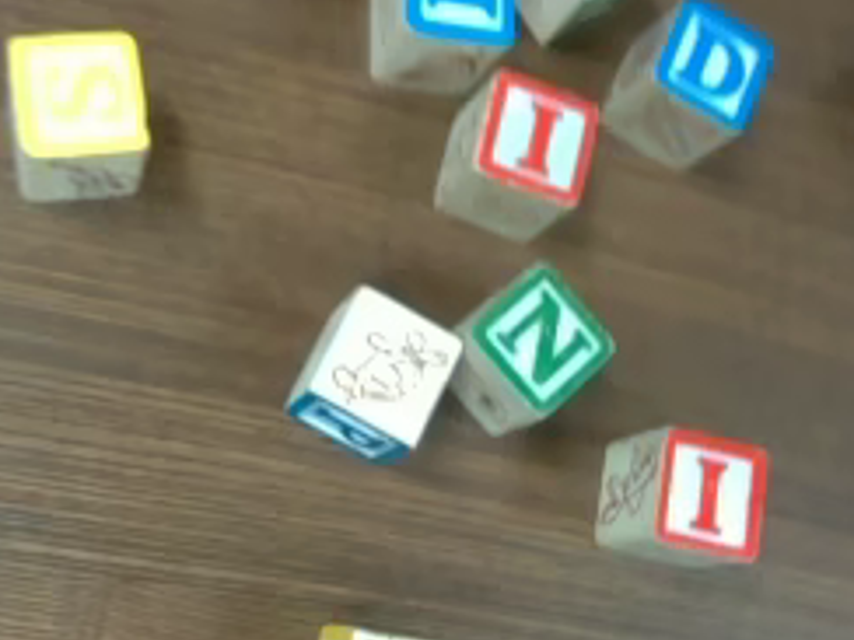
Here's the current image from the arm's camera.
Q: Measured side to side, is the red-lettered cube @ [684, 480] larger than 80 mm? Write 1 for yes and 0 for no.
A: 0
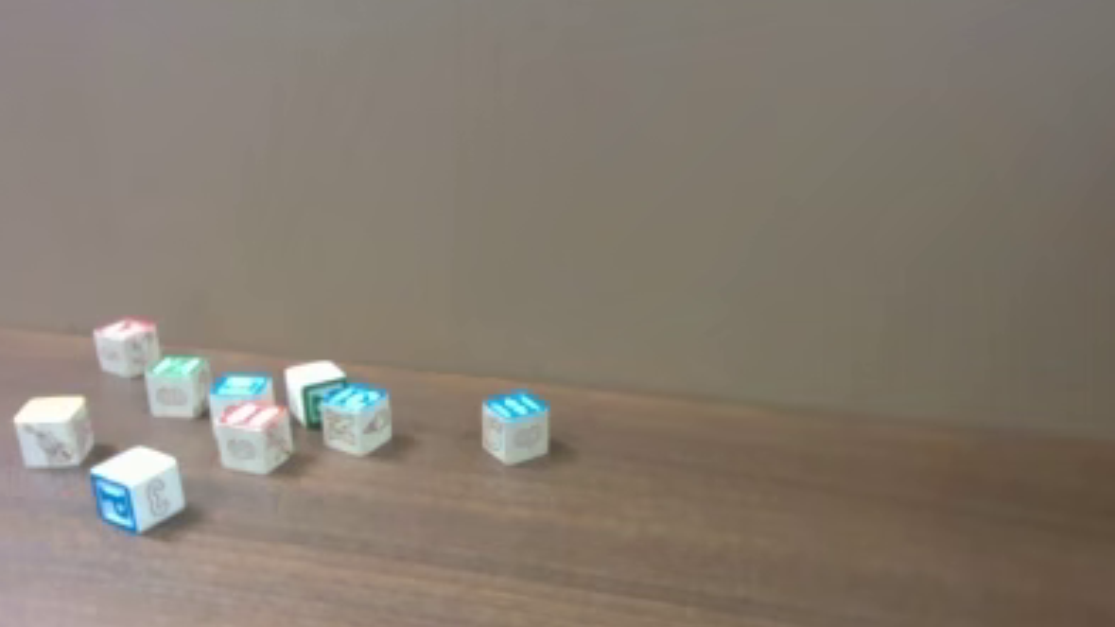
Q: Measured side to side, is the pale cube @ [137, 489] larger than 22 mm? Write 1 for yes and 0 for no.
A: 1
